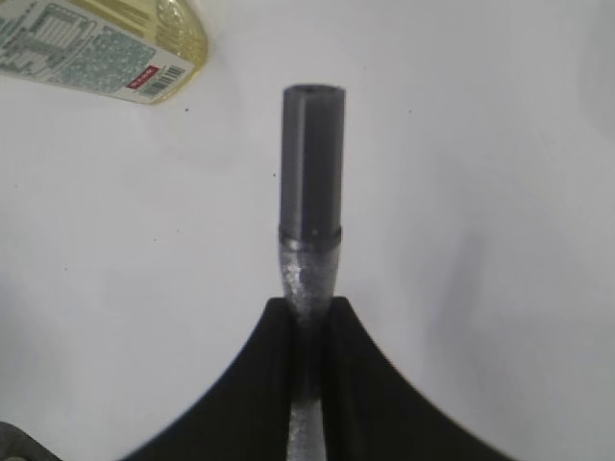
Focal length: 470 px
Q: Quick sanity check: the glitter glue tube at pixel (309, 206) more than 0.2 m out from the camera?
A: No.
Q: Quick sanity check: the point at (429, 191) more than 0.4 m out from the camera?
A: No.
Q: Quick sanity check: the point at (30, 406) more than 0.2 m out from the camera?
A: Yes.
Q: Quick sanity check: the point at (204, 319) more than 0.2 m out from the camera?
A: Yes.
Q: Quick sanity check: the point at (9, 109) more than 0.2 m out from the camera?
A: Yes.
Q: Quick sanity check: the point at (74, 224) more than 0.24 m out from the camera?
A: Yes.
